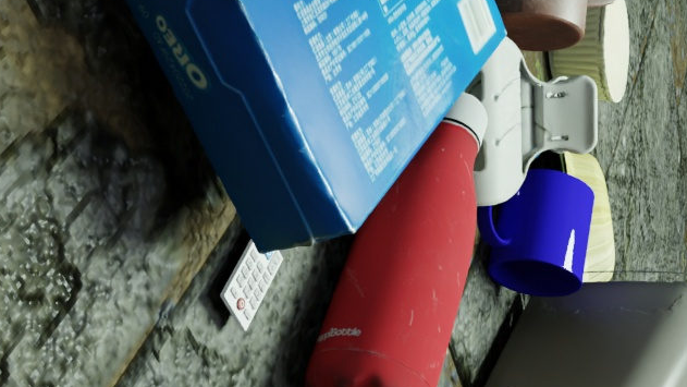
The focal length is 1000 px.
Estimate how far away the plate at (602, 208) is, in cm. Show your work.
Endpoints: (582, 153), (603, 281)
True size ~ 12.9 cm
Apparent size = sqrt((603 - 582)**2 + (281 - 153)**2) = 130 px
Depth = focal length * true size / apparent size = 1000 * 12.9 / 130 = 99.2 cm
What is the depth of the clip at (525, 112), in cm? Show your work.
Endpoints: (504, 38), (503, 202)
True size ~ 12.1 cm
Apparent size = sqrt((504 - 503)**2 + (202 - 38)**2) = 164 px
Depth = focal length * true size / apparent size = 1000 * 12.1 / 164 = 73.8 cm
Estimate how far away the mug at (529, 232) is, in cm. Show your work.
Endpoints: (541, 167), (540, 297)
True size ~ 10.9 cm
Apparent size = sqrt((541 - 540)**2 + (297 - 167)**2) = 130 px
Depth = focal length * true size / apparent size = 1000 * 10.9 / 130 = 83.8 cm
